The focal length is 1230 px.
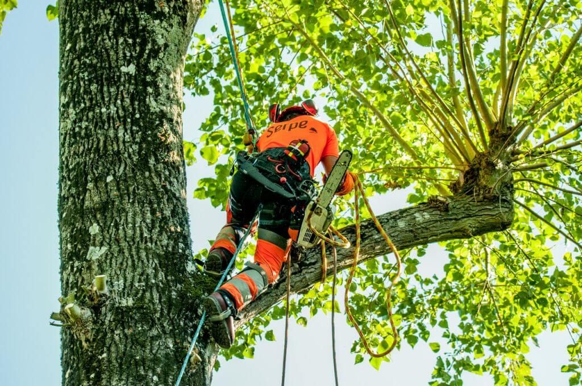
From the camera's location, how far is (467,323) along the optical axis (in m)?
11.4

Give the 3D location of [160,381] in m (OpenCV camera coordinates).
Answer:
(-0.54, 0.78, 5.10)

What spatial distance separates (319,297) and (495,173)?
3.54 m

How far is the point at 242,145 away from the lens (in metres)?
11.9

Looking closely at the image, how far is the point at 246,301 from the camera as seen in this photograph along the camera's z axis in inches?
255

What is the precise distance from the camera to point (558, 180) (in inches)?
414

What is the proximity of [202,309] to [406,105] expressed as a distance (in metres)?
5.48

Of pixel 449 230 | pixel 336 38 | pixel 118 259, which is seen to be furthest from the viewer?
pixel 336 38

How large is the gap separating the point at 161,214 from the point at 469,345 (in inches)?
227

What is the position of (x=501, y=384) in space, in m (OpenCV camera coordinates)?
(1.94, 1.76, 11.37)

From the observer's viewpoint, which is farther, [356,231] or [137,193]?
[356,231]

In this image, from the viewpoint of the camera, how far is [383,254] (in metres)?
7.68

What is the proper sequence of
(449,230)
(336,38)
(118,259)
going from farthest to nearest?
(336,38) > (449,230) > (118,259)

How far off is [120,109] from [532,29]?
14.2ft

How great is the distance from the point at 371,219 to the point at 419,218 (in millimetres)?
333

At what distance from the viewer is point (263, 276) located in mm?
6762

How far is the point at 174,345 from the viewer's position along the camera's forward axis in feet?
17.7

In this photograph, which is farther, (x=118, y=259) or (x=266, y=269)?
(x=266, y=269)

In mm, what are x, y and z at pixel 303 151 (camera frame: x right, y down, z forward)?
(82, -264, 7906)

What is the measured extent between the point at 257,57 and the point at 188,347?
7.63 metres

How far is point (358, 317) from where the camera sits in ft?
35.3

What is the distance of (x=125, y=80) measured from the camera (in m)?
6.46

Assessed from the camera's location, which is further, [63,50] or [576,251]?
[576,251]
